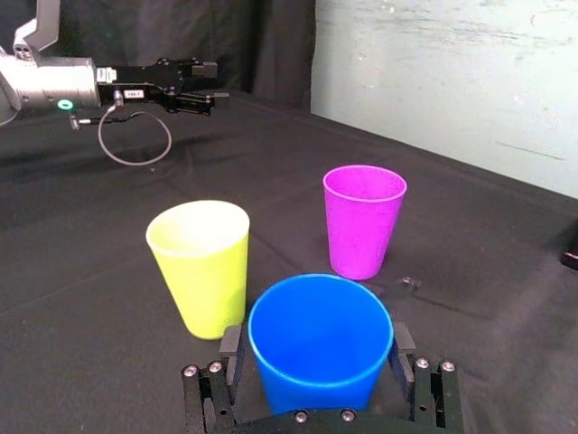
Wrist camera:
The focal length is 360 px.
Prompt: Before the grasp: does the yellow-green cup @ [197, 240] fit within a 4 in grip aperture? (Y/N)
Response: Y

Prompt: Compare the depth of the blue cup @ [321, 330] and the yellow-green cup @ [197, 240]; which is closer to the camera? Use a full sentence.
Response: Between the blue cup @ [321, 330] and the yellow-green cup @ [197, 240], the one closer to the camera is the blue cup.

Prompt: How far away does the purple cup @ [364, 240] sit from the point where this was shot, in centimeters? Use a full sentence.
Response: In this image, the depth of the purple cup @ [364, 240] is roughly 26.7 cm.

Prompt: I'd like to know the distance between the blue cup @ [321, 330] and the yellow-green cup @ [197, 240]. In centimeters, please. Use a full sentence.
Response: distance from the blue cup @ [321, 330] to the yellow-green cup @ [197, 240] is roughly 11.3 cm

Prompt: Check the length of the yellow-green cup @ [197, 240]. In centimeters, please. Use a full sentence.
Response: The length of the yellow-green cup @ [197, 240] is about 9.4 cm.

